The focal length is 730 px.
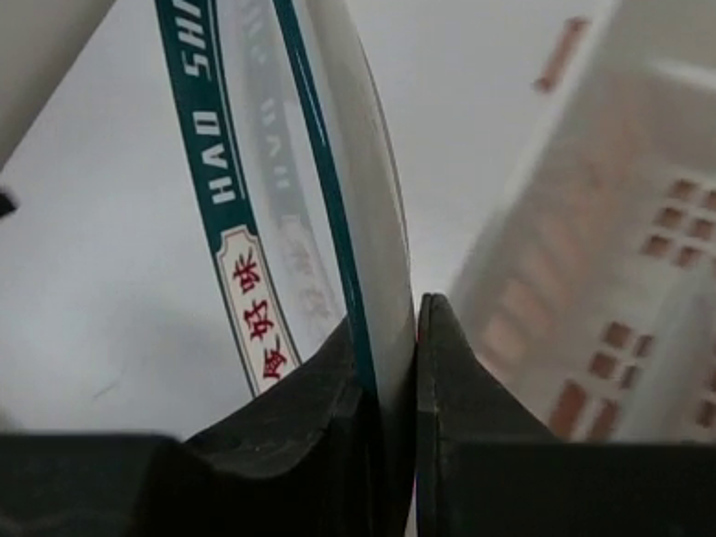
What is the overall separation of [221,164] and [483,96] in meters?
0.407

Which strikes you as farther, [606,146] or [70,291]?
[70,291]

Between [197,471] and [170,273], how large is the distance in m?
0.616

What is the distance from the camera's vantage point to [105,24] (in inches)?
30.71

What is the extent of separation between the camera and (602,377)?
46.2 centimetres

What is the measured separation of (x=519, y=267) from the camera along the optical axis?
0.421 metres

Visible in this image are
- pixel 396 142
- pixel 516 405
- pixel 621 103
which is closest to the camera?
pixel 516 405

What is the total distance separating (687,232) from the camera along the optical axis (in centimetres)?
46.7

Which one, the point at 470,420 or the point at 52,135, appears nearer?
the point at 470,420

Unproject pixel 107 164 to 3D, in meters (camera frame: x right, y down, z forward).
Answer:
(-0.237, -0.100, 0.708)

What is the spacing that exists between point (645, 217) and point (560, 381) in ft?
0.418

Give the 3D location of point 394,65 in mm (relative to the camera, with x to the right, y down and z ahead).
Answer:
(32, -175, 613)

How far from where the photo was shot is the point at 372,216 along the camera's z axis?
0.344 ft

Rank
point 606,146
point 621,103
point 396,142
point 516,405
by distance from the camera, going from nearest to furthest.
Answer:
point 516,405, point 621,103, point 606,146, point 396,142

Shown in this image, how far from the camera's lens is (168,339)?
619mm

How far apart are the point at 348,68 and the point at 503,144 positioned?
1.532ft

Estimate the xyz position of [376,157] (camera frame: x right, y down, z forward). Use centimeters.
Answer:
(0.3, -1.7, 10.7)

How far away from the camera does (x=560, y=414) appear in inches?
18.19

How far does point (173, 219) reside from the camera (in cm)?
65.5

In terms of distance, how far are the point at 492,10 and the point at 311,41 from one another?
21.44 inches

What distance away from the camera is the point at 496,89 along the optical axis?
0.570m

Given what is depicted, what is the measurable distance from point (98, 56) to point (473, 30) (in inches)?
16.02

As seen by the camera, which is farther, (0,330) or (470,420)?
(0,330)
